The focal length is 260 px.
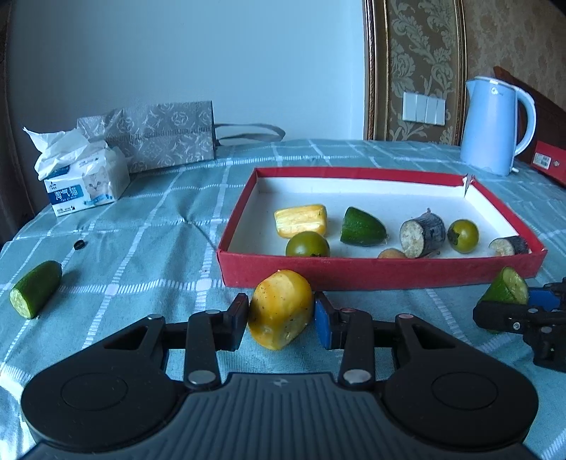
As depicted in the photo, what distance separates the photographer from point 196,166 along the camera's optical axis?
460 mm

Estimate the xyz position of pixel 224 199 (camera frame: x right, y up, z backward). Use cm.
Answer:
(-7.3, 4.8, -34.1)

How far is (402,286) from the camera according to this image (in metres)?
0.18

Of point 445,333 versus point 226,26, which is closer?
point 445,333

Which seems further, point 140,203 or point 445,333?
point 140,203

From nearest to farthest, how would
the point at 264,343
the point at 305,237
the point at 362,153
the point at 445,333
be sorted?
the point at 445,333, the point at 264,343, the point at 305,237, the point at 362,153

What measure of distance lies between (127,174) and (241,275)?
35.8 centimetres

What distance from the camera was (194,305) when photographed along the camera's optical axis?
18.4 centimetres

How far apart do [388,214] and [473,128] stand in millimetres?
454

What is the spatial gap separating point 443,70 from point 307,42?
0.45m

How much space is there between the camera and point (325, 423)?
45mm

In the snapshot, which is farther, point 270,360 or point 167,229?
point 167,229

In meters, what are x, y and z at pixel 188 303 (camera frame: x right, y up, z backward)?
(-0.068, -0.050, -0.185)

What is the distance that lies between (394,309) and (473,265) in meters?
0.07

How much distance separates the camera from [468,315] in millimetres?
157

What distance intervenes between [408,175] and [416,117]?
0.53 m

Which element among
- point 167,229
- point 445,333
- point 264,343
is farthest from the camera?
point 167,229

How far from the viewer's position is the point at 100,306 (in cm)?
17.8

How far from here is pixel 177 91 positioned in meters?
0.64

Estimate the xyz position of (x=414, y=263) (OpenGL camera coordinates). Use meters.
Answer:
(0.094, -0.019, -0.168)

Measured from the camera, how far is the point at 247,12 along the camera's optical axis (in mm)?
545

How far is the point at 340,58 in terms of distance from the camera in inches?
25.22

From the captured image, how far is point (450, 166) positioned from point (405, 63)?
0.39m
